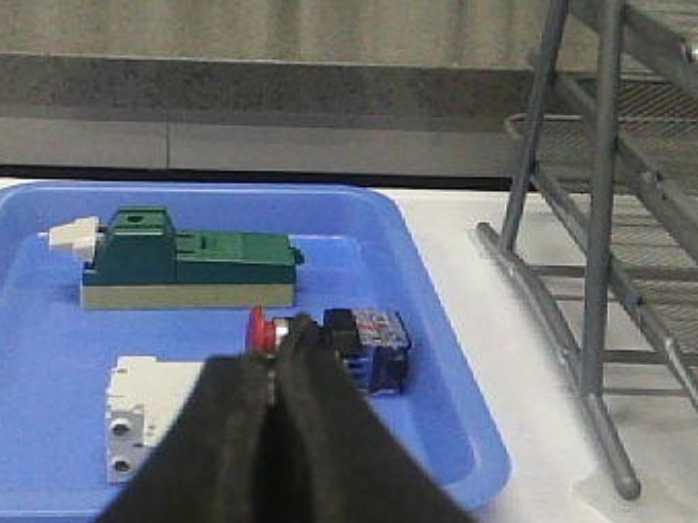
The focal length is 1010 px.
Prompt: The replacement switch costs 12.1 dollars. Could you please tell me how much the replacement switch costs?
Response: The replacement switch costs 12.1 dollars.

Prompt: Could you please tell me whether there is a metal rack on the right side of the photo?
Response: Yes, there is a metal rack on the right side.

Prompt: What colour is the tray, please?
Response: The tray is blue.

Prompt: Tell me how far it is between the point at (258, 330) and the spot at pixel (246, 416).
Response: Approx. 16.6 in.

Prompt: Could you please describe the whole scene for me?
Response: A shallow tray sits on a pale surface and holds a few parts, including a green piece on a beige base, a whitish block and a small part with a red end. A grey metal rack stands to the right, and dark gripper fingers reach in from the bottom of the view.

Prompt: Depth of the spot at pixel (478, 439) from the viewer?
Response: Approx. 16.7 in.

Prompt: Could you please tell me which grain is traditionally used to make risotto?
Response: Short-grain rice, such as Arborio.

Prompt: What is the distance between the spot at pixel (71, 237) and the spot at pixel (478, 439), measured point to point?
Response: Approx. 10.0 in.

